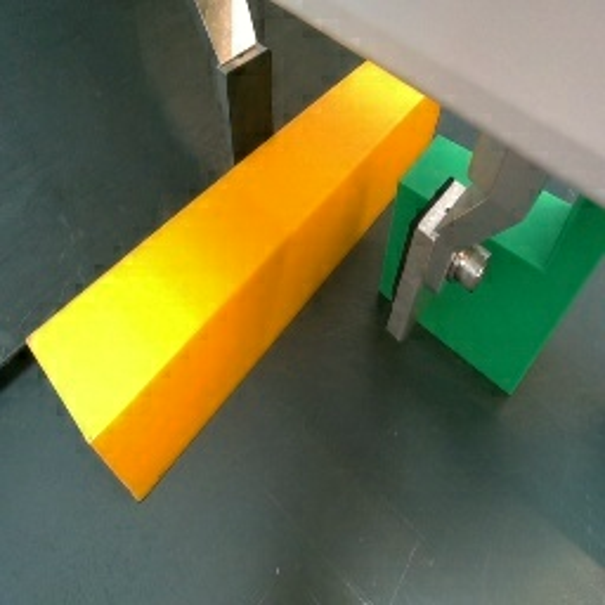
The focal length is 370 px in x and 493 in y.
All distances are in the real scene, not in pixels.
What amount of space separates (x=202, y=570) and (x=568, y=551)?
4.45 inches

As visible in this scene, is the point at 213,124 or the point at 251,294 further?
the point at 213,124

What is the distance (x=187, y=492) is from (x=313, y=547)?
4.3 centimetres

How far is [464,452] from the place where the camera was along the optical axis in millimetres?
129

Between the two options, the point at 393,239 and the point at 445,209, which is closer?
the point at 445,209

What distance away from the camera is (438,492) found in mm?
122

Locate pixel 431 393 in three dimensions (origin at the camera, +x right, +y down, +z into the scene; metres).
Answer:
(0.052, 0.025, 0.140)

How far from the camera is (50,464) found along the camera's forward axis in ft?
0.419

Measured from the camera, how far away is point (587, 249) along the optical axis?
0.098 meters

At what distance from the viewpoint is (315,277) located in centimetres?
16.0

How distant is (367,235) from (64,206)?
13.4 cm

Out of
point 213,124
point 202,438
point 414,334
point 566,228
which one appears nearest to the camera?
point 566,228

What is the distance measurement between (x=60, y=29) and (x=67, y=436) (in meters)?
0.123

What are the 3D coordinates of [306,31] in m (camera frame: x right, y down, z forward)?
(0.006, -0.125, 0.224)

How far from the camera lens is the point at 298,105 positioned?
22.0 cm

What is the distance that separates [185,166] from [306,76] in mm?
92

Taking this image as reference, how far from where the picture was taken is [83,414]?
0.317 ft

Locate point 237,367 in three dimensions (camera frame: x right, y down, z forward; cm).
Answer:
(-2.1, 1.7, 13.7)

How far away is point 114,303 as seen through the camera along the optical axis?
0.115 meters

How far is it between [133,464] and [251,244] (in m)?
0.064

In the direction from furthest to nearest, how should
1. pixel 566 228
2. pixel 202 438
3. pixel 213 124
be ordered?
pixel 213 124 → pixel 202 438 → pixel 566 228

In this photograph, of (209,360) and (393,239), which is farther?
(393,239)

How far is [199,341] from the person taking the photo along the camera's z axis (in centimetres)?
11.3
